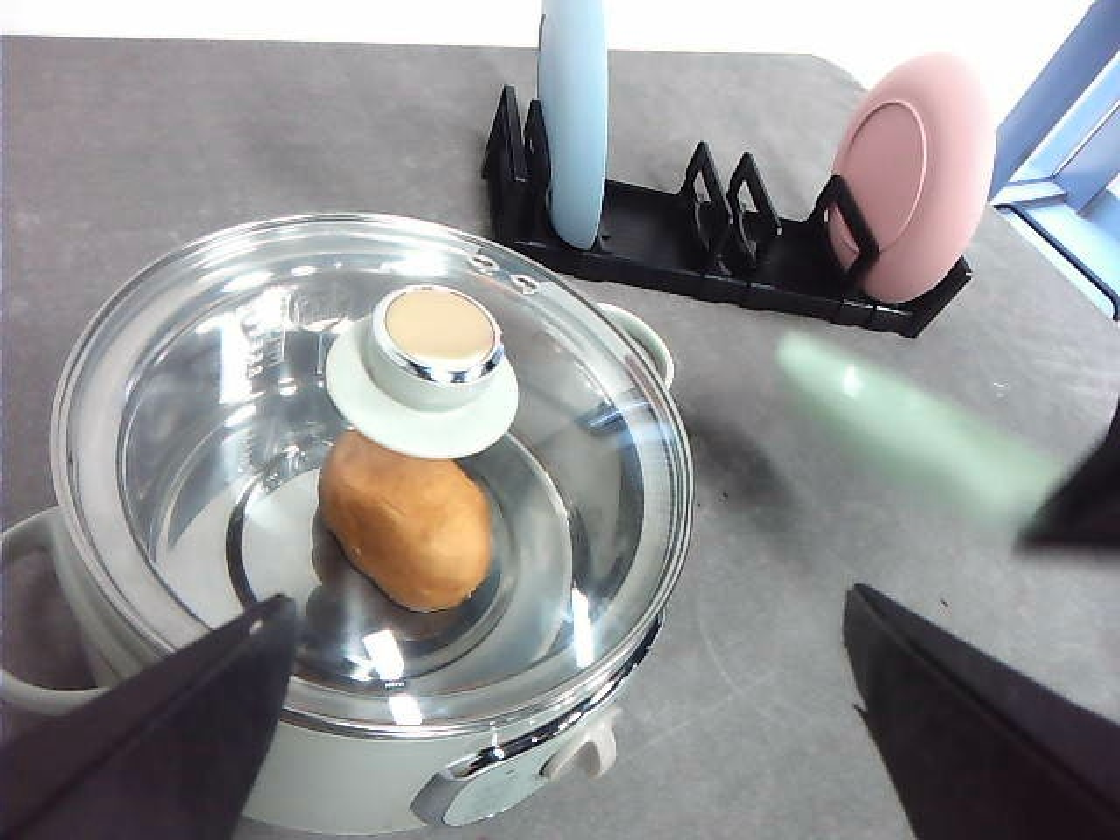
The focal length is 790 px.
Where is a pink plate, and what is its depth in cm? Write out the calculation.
Pixel: (912, 175)
Opposite edges: (895, 68), (943, 278)
Size in pixels = √((943 − 895)² + (278 − 68)²) = 215 px
Actual size ≈ 17.3 cm
Distance from the camera = focal length × actual size / size in pixels = 790 × 17.3 / 215 = 63.6 cm
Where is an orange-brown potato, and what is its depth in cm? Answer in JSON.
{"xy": [406, 520], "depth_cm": 33.4}
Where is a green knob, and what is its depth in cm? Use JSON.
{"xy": [420, 364], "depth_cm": 26.7}
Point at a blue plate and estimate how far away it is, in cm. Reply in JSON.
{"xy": [571, 116], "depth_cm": 50.2}
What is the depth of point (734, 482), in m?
0.555
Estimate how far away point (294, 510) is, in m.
0.390
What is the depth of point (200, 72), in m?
0.642
